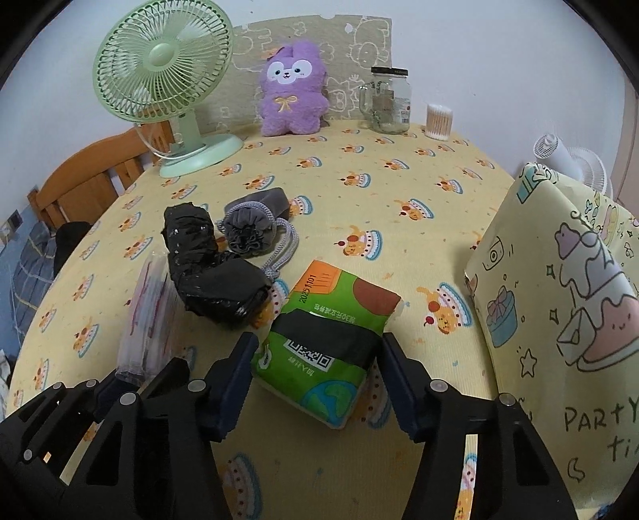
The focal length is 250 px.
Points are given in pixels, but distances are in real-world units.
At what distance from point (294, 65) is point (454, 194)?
0.39 m

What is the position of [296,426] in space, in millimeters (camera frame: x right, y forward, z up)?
(-11, 107, -76)

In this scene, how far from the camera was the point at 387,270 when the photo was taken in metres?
0.17

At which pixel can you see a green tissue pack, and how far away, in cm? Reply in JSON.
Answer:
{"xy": [327, 344], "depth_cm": 10.7}

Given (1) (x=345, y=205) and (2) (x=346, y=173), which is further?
(2) (x=346, y=173)

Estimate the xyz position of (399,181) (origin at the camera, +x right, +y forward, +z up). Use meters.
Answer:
(0.098, 0.266, 0.112)

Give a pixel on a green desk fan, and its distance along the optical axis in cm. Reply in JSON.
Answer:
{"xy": [167, 92], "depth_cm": 22.5}

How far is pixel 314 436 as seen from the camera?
103 millimetres

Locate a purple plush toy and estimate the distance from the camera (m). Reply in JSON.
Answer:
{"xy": [289, 94], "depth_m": 0.370}

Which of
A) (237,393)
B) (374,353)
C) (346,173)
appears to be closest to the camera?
(237,393)

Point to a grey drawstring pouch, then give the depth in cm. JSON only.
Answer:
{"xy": [251, 230], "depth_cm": 17.4}

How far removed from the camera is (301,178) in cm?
28.3

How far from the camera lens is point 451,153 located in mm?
349

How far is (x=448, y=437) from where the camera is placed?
5.0 cm

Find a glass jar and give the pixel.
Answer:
(389, 102)

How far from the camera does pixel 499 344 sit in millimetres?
104

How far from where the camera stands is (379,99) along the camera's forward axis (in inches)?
14.44

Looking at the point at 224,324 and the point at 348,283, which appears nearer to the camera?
the point at 348,283

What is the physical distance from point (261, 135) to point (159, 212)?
294 millimetres

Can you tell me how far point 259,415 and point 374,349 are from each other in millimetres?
69

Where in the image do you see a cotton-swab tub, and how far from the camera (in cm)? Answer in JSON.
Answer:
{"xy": [438, 121], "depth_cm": 38.0}

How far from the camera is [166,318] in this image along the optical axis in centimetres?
12.6
